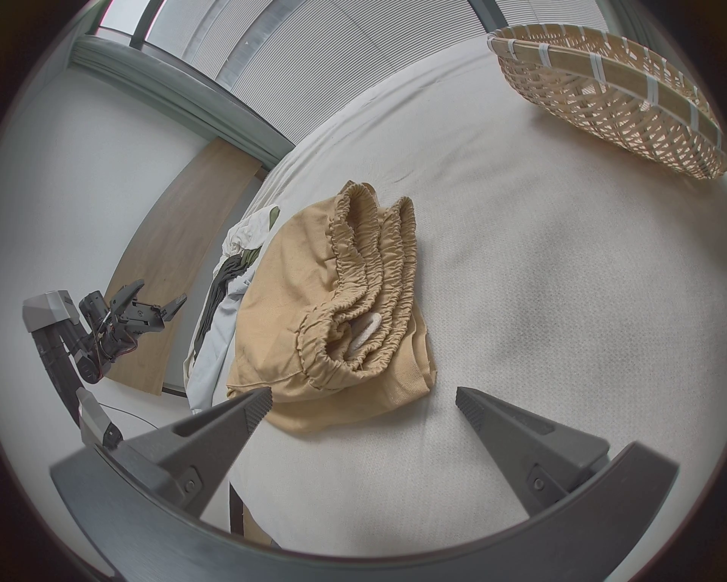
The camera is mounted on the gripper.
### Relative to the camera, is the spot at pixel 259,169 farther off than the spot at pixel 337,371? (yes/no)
yes

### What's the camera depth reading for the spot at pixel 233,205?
around 97.5 centimetres

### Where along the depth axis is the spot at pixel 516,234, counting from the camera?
around 10.1 centimetres

